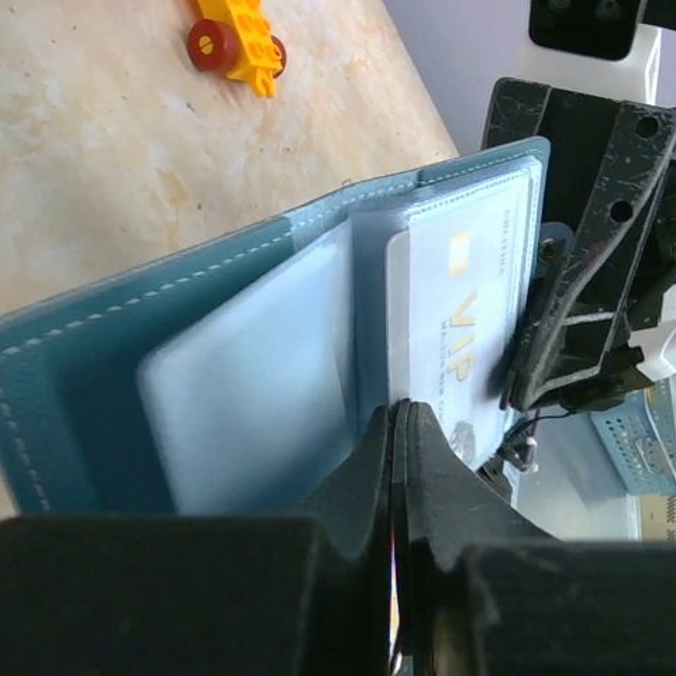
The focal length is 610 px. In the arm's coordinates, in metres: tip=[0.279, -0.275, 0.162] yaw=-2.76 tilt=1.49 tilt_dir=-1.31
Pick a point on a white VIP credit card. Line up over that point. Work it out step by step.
White VIP credit card: at (459, 311)
Spot straight below the gripper: (69, 511)
Offset right in the image ~ 0.002 m
Offset up in the image ~ 0.025 m
Image right, in the arm's axes = (cos(yaw), sin(yaw)) = (cos(-2.76), sin(-2.76)) = (-0.928, -0.372)
Image up, in the arm's axes = (-sin(yaw), cos(yaw)) = (0.372, -0.928)
Move = offset right * image right + offset up * image up = 0.002 * (-0.928, -0.372) + 0.025 * (0.372, -0.928) = (0.007, -0.024) m
Target = tip + move = (0.279, -0.275) + (0.007, -0.024) = (0.286, -0.299) m
Distance to move = sqrt(0.007**2 + (-0.024)**2) = 0.025 m
Lined up to begin with (within 0.02 m)? 0.025 >= 0.02, so no
